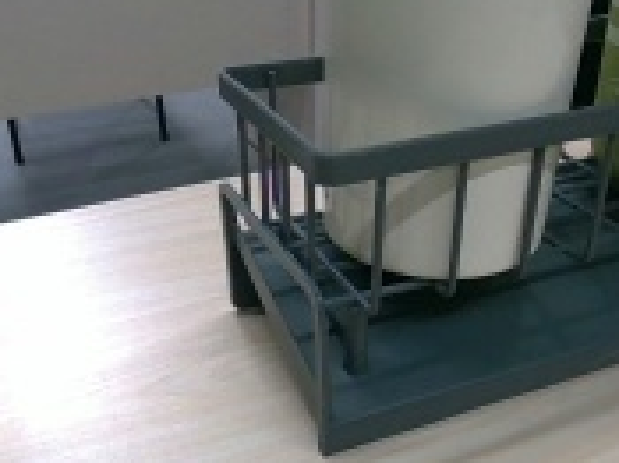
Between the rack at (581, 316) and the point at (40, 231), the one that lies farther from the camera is the point at (40, 231).
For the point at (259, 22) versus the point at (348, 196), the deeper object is the point at (259, 22).
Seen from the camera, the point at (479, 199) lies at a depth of 23.5 centimeters.
